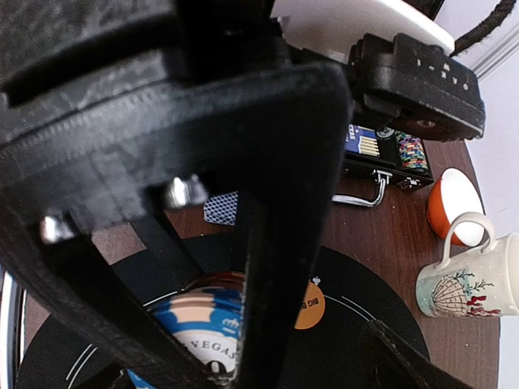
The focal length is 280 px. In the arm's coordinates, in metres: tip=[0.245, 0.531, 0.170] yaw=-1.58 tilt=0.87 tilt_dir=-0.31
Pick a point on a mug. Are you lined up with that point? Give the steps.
Mug: pixel (473, 284)
Going straight down, the gripper lands at: (210, 321)
Gap right in the picture ≈ 0.252 m
Gap up in the picture ≈ 0.011 m
Picture right, in the arm's axes = (cos(yaw), sin(yaw)) = (cos(-1.58), sin(-1.58)) = (-0.009, -1.000)
Picture up, in the arm's axes = (-sin(yaw), cos(yaw)) = (1.000, -0.009)
Move = gap right · picture right + gap up · picture up = 0.252 · (-0.009, -1.000) + 0.011 · (1.000, -0.009) = (0.009, -0.252) m
New position = tip + move = (0.245, 0.531) + (0.009, -0.252) = (0.254, 0.279) m
Distance to move = √(0.009² + (-0.252)²) = 0.252 m
Lined up (within 0.02 m)? 0.252 ≥ 0.02, so no
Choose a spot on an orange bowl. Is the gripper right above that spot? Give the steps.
Orange bowl: pixel (452, 198)
Going straight down, the gripper lands at: (210, 321)
Gap right in the picture ≈ 0.338 m
Gap up in the picture ≈ 0.141 m
Picture right, in the arm's axes = (cos(yaw), sin(yaw)) = (cos(-1.58), sin(-1.58)) = (-0.009, -1.000)
Picture up, in the arm's axes = (-sin(yaw), cos(yaw)) = (1.000, -0.009)
Move = gap right · picture right + gap up · picture up = 0.338 · (-0.009, -1.000) + 0.141 · (1.000, -0.009) = (0.138, -0.339) m
New position = tip + move = (0.245, 0.531) + (0.138, -0.339) = (0.383, 0.192) m
Distance to move = √(0.138² + (-0.339)²) = 0.366 m
Lined up (within 0.02 m)? 0.366 ≥ 0.02, so no
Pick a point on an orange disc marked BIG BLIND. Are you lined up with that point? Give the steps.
Orange disc marked BIG BLIND: pixel (312, 307)
Going straight down, the gripper lands at: (210, 321)
Gap right in the picture ≈ 0.099 m
Gap up in the picture ≈ 0.011 m
Picture right, in the arm's axes = (cos(yaw), sin(yaw)) = (cos(-1.58), sin(-1.58)) = (-0.009, -1.000)
Picture up, in the arm's axes = (-sin(yaw), cos(yaw)) = (1.000, -0.009)
Move = gap right · picture right + gap up · picture up = 0.099 · (-0.009, -1.000) + 0.011 · (1.000, -0.009) = (0.010, -0.099) m
New position = tip + move = (0.245, 0.531) + (0.010, -0.099) = (0.255, 0.432) m
Distance to move = √(0.010² + (-0.099)²) = 0.100 m
Lined up (within 0.02 m)? 0.100 ≥ 0.02, so no
